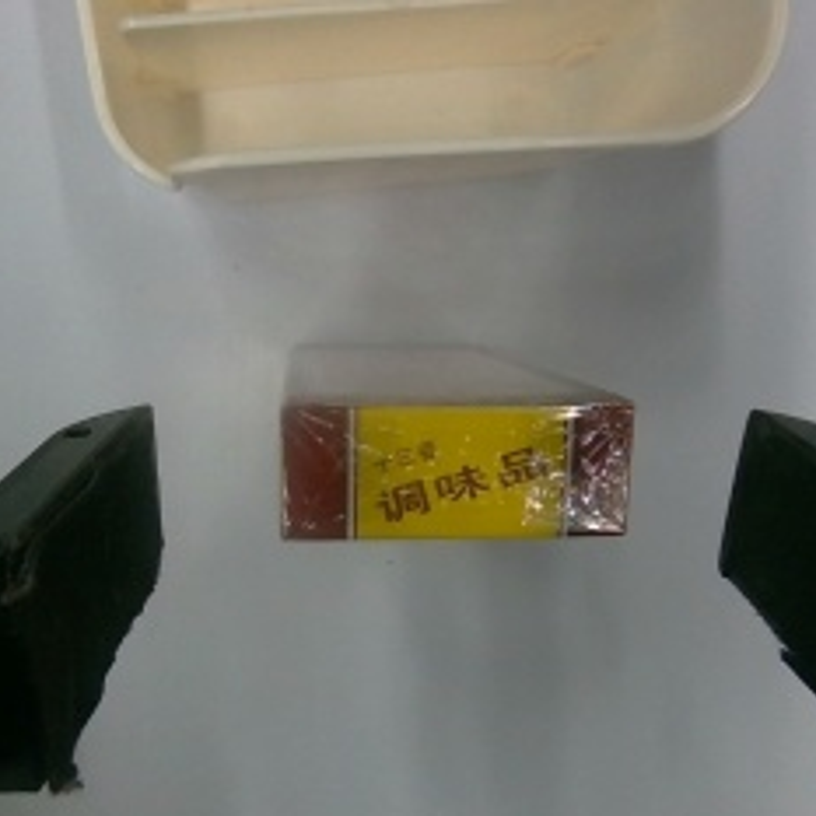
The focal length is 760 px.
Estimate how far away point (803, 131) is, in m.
0.247
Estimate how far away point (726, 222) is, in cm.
24.9
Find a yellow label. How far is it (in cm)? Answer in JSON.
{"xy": [457, 467], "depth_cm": 12.5}
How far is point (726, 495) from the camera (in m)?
0.263
